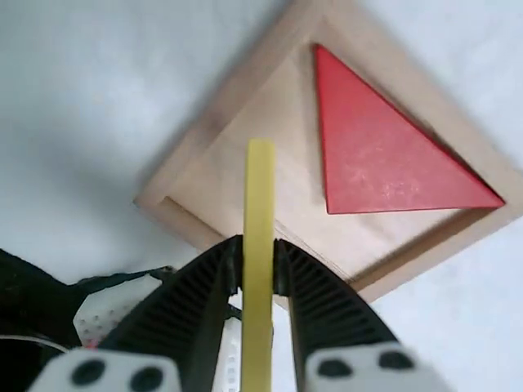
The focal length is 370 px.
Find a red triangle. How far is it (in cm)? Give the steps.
Location: (376, 154)
Opposite edges: (337, 213), (411, 122)
Size in pixels = sqrt((411 - 337)^2 + (213 - 122)^2) = 117 px
Physical size ≈ 4.6 cm
Depth = focal length * physical size / size in pixels = 370 * 4.6 / 117 = 14.5 cm
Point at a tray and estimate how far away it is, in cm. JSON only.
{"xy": [282, 98], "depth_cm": 14.0}
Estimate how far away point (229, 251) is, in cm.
11.8
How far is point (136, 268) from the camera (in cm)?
19.9
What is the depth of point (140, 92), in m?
0.145
